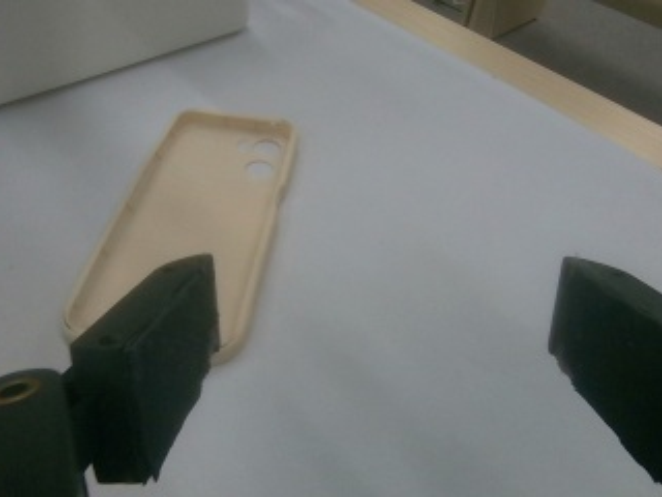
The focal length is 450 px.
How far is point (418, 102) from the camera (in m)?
0.34
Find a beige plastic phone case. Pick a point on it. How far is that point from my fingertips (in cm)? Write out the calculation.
Where the fingertips would meet: at (380, 274), depth ~ 11.2 cm
Beige plastic phone case: at (201, 208), depth ~ 25.2 cm
Ahead = object depth - fingertip depth = 25.2 - 11.2 = 14.0 cm
Right of the fingertips ~ -8.9 cm
Down from the fingertips ~ -2.9 cm
Total distance = sqrt(ahead**2 + right**2 + down**2) = sqrt(14.0**2 + (-8.9)**2 + (-2.9)**2) = 16.8 cm
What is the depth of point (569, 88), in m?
0.41
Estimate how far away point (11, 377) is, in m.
0.07
